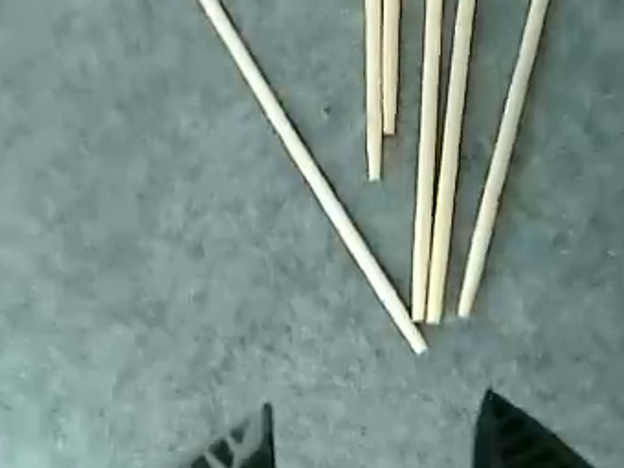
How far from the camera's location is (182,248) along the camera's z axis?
288 millimetres

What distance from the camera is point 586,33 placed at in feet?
0.80

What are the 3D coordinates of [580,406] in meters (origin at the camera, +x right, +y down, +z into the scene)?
(0.078, 0.050, 0.236)

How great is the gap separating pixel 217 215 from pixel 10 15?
11.1 cm

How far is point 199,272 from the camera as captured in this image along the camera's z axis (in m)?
0.28

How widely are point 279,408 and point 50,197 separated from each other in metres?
0.12

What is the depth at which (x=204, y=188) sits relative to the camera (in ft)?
0.94

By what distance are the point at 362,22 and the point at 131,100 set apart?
87 mm

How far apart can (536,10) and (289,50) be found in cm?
8.1

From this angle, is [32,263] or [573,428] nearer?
[573,428]

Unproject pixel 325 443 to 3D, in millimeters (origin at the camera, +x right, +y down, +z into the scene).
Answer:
(4, 67, 262)

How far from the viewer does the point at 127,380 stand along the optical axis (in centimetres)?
29.0

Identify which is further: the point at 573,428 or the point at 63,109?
the point at 63,109

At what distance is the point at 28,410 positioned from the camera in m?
0.30

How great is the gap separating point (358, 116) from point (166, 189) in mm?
73

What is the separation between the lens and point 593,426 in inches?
9.24

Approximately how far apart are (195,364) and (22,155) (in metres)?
0.10

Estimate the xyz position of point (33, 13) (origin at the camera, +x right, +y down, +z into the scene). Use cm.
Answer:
(-10.0, -7.9, 31.2)

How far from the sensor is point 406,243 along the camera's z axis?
26.0 centimetres

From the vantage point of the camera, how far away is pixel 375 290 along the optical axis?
10.30 inches
